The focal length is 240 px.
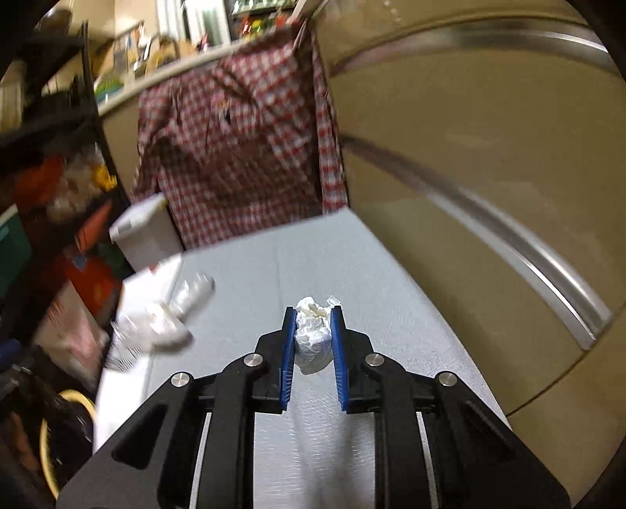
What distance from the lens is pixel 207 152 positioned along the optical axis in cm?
76.9

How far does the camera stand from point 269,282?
1.162ft

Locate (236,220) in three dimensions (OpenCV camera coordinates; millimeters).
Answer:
(-318, -152, 968)

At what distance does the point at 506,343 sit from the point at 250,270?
366mm

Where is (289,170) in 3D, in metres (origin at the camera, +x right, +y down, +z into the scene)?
(-0.063, -0.235, 0.629)

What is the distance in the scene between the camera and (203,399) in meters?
0.062

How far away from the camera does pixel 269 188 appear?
2.765 ft

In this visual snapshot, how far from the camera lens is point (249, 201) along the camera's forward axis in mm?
915

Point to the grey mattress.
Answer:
(274,274)

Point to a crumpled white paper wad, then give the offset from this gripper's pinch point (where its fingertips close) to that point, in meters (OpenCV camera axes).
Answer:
[311, 336], offset (-0.002, 0.003, -0.014)

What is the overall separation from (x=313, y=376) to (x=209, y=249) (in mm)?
338

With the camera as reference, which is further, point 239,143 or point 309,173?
point 239,143

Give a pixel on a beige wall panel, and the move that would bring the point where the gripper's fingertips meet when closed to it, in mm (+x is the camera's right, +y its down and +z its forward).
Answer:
(489, 176), offset (149, -105, 26)

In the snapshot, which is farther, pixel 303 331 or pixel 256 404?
pixel 303 331

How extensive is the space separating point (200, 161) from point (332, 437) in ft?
2.987

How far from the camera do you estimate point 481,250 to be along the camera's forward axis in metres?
0.191

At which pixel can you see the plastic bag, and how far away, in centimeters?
(164,317), 26.6 centimeters

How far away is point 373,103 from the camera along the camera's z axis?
0.310 metres

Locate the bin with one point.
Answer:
(51, 434)

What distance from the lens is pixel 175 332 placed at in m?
0.264

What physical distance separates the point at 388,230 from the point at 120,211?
103.4 centimetres

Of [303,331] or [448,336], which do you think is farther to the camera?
[448,336]
